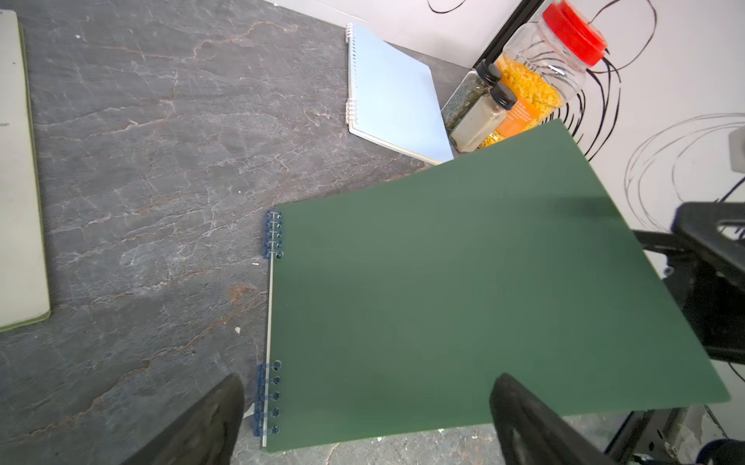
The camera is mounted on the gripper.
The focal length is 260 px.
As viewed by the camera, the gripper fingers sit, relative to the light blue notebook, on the left.
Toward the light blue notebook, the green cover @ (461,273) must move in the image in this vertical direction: up.
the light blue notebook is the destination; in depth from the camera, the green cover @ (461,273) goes farther
